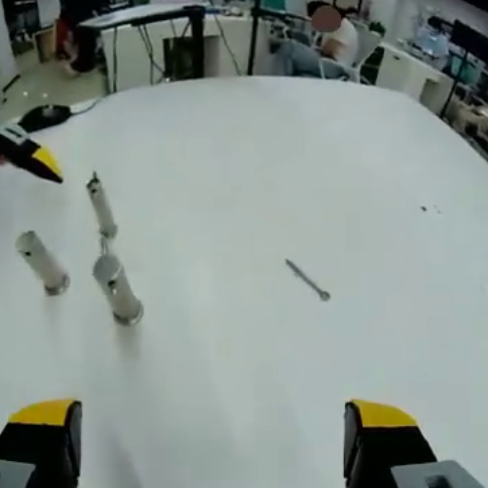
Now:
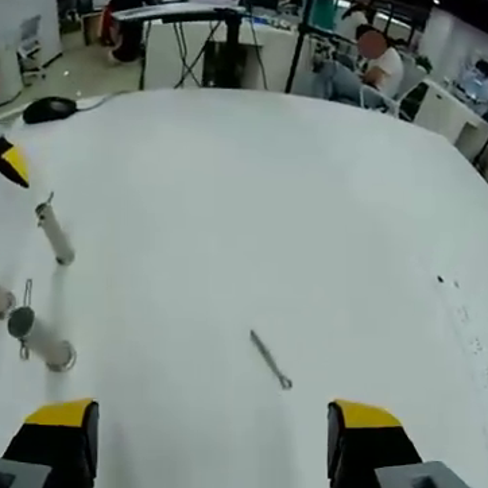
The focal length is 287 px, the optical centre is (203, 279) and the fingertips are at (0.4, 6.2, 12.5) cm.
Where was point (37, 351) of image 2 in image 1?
[113, 301]
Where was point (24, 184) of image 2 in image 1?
[58, 179]
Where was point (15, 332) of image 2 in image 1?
[102, 276]
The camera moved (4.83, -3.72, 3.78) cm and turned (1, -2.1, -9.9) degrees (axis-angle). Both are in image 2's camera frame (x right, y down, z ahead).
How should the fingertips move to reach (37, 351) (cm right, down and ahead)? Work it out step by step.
Same point in image 1: (113, 301)
Lens distortion: too large to triangulate
Depth by eye ≈ 14.7 cm
Right of the camera ≈ -10.0 cm
Down from the camera ≈ 4.3 cm
Offset = (right, down, depth) - fingertips = (-10.0, 4.3, 14.7) - (0.4, 6.2, 12.5) = (-10.4, -1.9, 2.2) cm
Is that point where the fingertips would close? no
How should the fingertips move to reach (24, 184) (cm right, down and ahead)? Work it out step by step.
Same point in image 1: (58, 179)
Lens distortion: too large to triangulate
Depth by eye ≈ 23.0 cm
Right of the camera ≈ -17.5 cm
Down from the camera ≈ -9.4 cm
Offset = (right, down, depth) - fingertips = (-17.5, -9.4, 23.0) - (0.4, 6.2, 12.5) = (-17.9, -15.6, 10.5) cm
Is that point where the fingertips would close? no
